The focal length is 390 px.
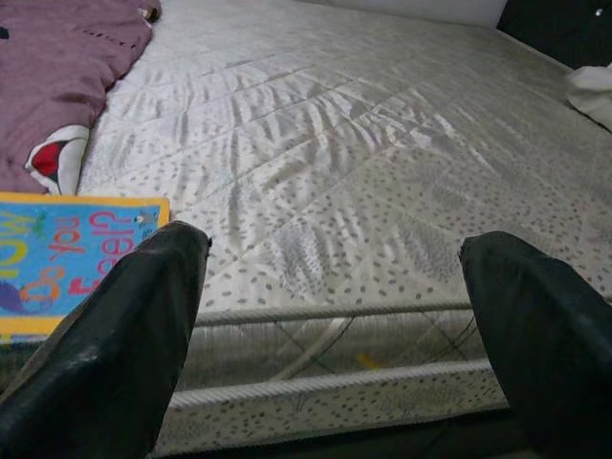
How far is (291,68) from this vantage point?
0.832 meters

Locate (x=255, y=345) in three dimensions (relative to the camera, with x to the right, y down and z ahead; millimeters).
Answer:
(-44, 105, 336)

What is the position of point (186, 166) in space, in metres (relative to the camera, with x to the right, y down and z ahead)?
(-0.152, -0.073, 0.495)

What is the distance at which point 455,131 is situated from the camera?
0.718 metres

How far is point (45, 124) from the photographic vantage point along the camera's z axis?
0.450 meters

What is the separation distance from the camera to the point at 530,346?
0.243ft

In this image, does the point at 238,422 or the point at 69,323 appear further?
the point at 238,422

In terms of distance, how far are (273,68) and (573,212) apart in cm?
60.8

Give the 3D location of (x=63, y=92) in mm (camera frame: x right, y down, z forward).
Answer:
(-323, -176, 516)

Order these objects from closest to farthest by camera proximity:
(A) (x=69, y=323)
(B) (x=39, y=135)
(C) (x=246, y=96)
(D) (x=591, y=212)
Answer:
(A) (x=69, y=323) < (B) (x=39, y=135) < (D) (x=591, y=212) < (C) (x=246, y=96)

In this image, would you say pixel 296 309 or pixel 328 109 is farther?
pixel 328 109

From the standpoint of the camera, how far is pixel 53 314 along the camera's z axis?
29.6 cm

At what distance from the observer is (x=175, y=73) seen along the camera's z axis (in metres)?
0.716

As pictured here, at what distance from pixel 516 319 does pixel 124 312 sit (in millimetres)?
73

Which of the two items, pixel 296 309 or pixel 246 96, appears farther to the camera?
pixel 246 96

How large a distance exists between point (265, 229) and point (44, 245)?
0.672ft

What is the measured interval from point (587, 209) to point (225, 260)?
1.772 ft

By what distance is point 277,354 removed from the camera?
34.3 centimetres

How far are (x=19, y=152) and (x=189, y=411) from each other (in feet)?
1.081

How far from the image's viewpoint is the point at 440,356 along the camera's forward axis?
0.387m

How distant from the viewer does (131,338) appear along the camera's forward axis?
0.060 meters

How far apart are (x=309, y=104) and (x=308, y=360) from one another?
487 millimetres

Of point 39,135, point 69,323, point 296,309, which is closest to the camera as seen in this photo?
point 69,323
